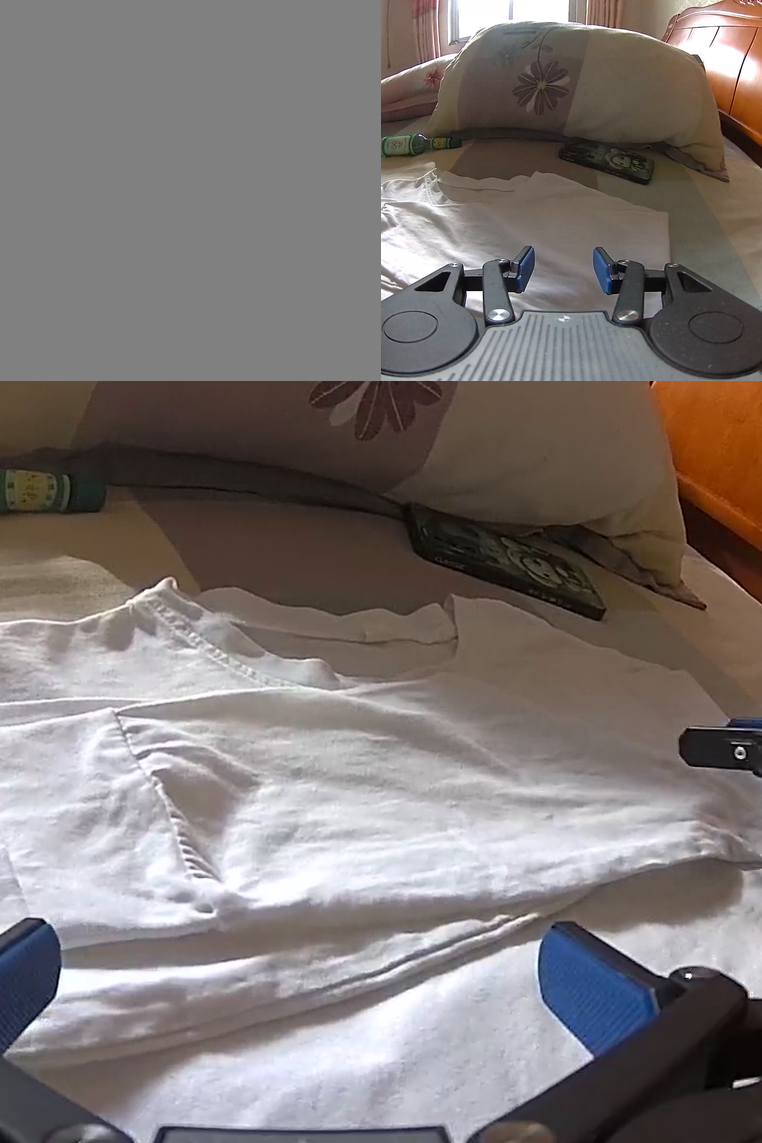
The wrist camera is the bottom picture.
From the lens, the white T-shirt located at (310, 799) is about 27.1 cm away.
Between the point at (502, 613) and the point at (192, 1055), the one lying at greater depth is the point at (502, 613).
From the camera, the point at (339, 480) is more distant than the point at (164, 531) by 10.3 cm.
The point at (20, 445) appears at a camera distance of 37.2 cm.
